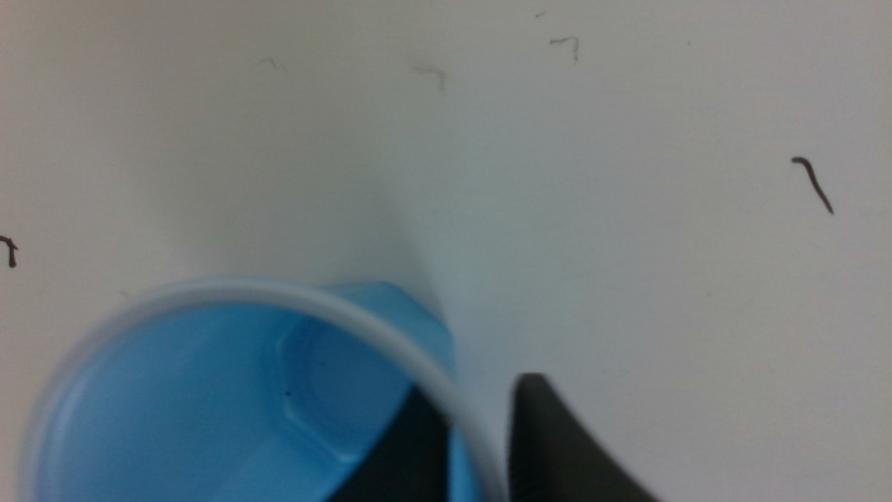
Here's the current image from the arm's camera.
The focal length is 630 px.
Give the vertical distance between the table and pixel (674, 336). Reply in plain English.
Measured up from the table, pixel (674, 336) is at 0 millimeters.
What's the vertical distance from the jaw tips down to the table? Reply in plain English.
The fingertips are 60 millimeters off the table.
